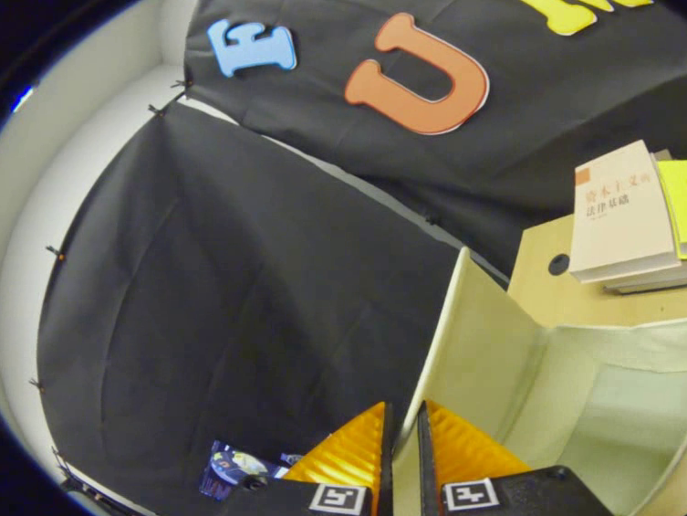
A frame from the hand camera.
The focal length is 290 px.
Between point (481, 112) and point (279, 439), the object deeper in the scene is point (279, 439).
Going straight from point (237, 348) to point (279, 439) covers 0.412 meters.
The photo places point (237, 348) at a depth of 0.868 meters.
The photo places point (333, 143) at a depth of 0.807 meters.
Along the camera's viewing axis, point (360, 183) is 0.901 meters out.
